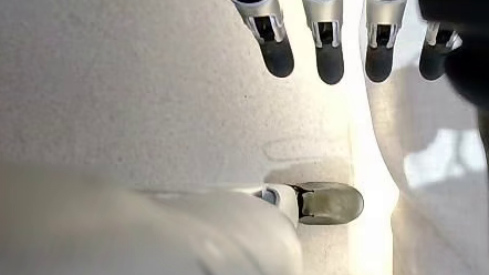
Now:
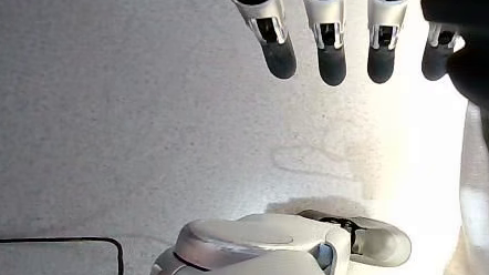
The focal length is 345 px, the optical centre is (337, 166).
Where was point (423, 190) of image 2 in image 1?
[358, 141]
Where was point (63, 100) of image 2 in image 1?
out of view
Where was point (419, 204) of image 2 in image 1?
[359, 156]
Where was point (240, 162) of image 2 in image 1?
[174, 165]
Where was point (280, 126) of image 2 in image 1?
[203, 120]
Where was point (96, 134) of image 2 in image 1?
[20, 179]
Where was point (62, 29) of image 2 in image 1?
out of view
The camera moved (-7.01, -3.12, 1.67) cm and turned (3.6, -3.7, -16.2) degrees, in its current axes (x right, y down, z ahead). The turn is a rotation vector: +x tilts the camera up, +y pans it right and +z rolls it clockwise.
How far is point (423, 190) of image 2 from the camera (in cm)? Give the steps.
Same point in image 1: (358, 141)
Lens distortion: small
Without the rotation = (358, 141) rotated by (-3.6, 3.7, 16.2) degrees = (383, 172)
Parallax in x = 383 − 423 = -40 px
Pixels from centre = 383 − 337 = 46 px
Depth = (focal length × move right − pixels from centre × move ahead) / parallax = (345 × (-7.01) − 46 × 1.67) / (-40) = (-2418.45 − 76.82) / (-40) = -2495.27 / (-40) = 62.4 cm
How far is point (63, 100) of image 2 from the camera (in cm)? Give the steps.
Same point in image 1: out of view, so can't triangulate
Estimated depth ≈ 60.7 cm
